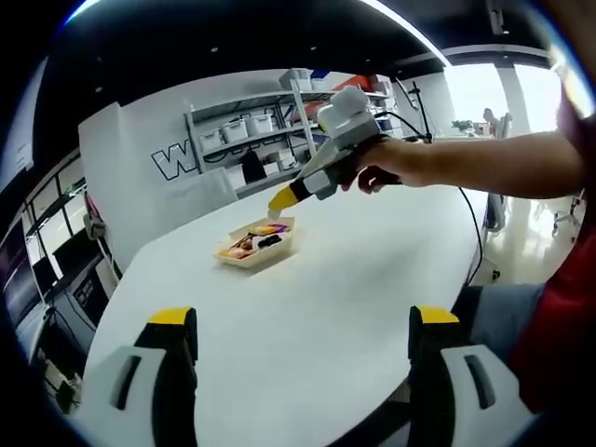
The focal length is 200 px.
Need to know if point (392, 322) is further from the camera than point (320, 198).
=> No
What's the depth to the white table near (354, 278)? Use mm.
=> 276 millimeters
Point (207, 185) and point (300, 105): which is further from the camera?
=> Point (300, 105)
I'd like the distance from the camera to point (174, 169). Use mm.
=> 2207 millimeters
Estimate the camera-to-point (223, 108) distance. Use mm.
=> 2132 millimeters
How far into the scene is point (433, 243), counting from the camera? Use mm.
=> 283 millimeters
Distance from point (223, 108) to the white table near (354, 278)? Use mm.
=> 2686 millimeters
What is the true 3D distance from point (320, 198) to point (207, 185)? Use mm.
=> 1098 millimeters
